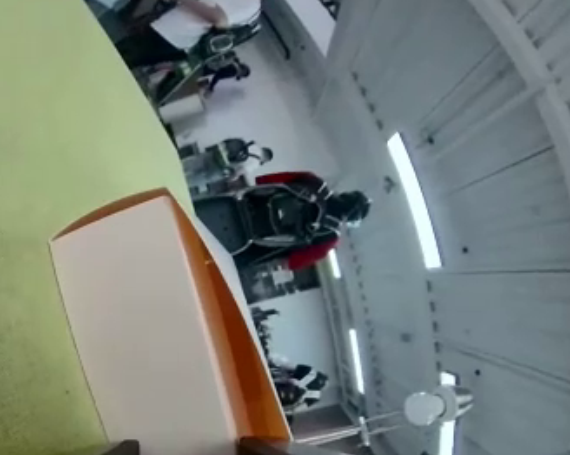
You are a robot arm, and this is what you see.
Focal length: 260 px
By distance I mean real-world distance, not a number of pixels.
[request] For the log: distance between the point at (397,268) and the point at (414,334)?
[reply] Measured point to point, the point at (397,268) and the point at (414,334) are 2.8ft apart.
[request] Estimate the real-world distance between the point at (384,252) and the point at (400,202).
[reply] A straight line from the point at (384,252) to the point at (400,202) would be 2.8ft long.
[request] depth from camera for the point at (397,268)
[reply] The point at (397,268) has a depth from the camera of 11.8ft.
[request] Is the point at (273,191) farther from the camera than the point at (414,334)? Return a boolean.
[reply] False
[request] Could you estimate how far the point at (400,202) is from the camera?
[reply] The point at (400,202) is at a depth of 10.8ft.
